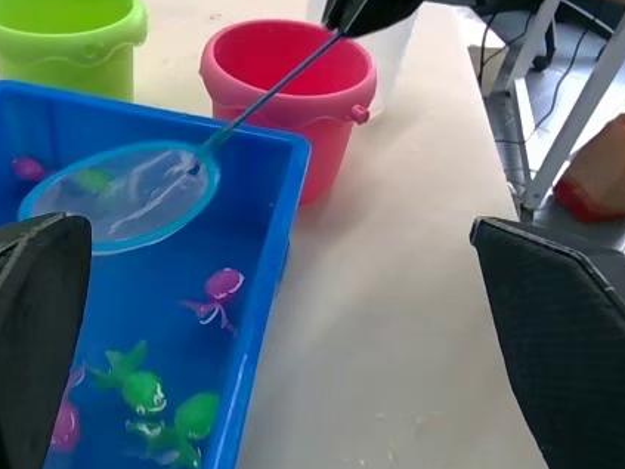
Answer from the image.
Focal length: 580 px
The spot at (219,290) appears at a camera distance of 315 millimeters.
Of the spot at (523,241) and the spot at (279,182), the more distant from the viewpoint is the spot at (279,182).
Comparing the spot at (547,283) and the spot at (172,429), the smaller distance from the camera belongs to the spot at (547,283).
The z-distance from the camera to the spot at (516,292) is 90 millimeters.
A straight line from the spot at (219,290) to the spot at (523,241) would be 243 millimeters long.
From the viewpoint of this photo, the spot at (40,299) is 69 millimeters away.
